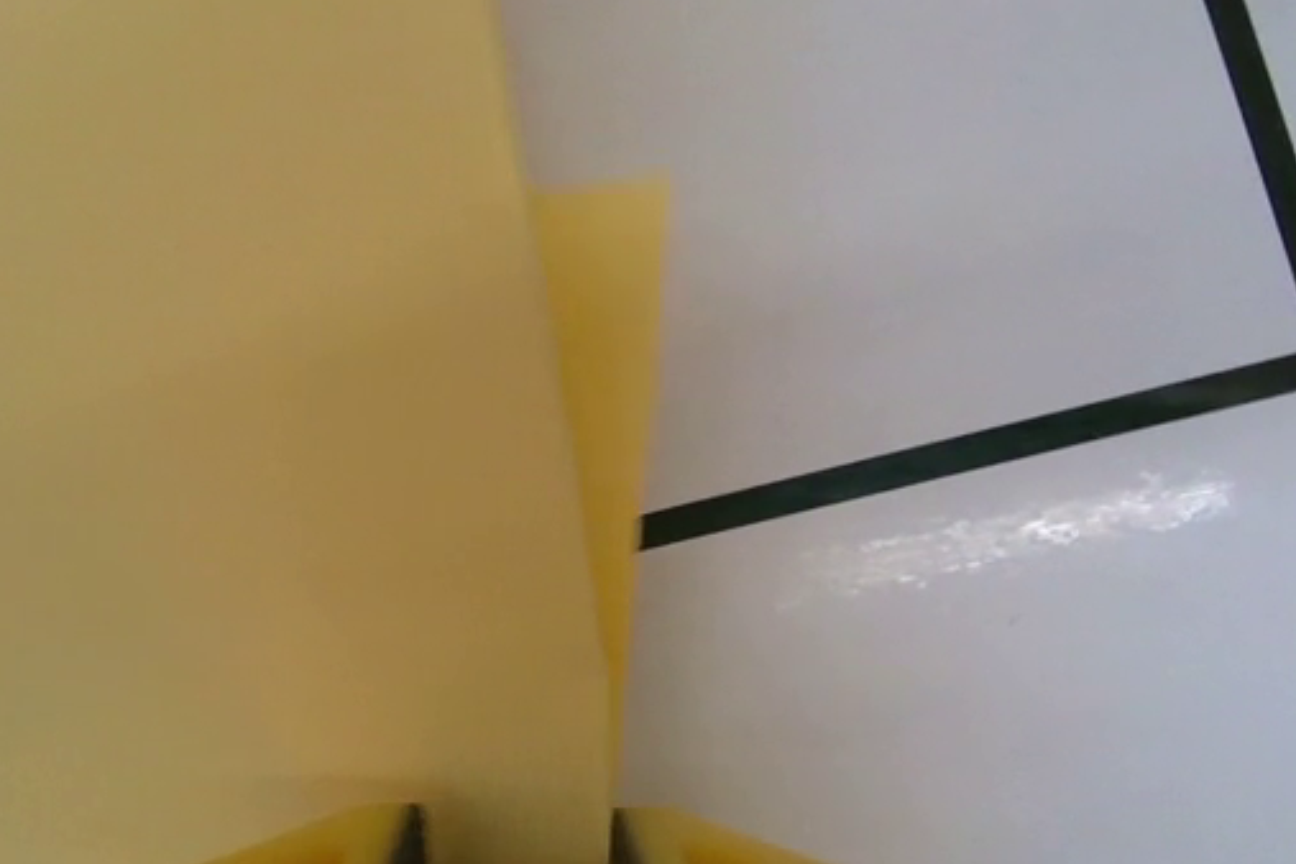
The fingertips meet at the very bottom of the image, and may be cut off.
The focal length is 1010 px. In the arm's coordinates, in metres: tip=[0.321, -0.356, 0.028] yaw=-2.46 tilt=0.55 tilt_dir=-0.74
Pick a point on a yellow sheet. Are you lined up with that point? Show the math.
Yellow sheet: at (152, 180)
Spot straight below the gripper: (531, 809)
Gap right in the image ≈ -0.045 m
Gap up in the image ≈ 0.074 m
Image right, in the arm's axes = (cos(yaw), sin(yaw)) = (cos(-2.46), sin(-2.46)) = (-0.777, -0.630)
Image up, in the arm's axes = (-sin(yaw), cos(yaw)) = (0.630, -0.777)
Move = gap right × image right + gap up × image up = -0.045 × (-0.777, -0.630) + 0.074 × (0.630, -0.777) = (0.082, -0.029) m
Target = tip + move = (0.321, -0.356) + (0.082, -0.029) = (0.403, -0.385) m
Length of the move = √(0.082² + (-0.029)²) = 0.087 m
Lined up (within 0.02 m)? 0.087 ≥ 0.02, so no
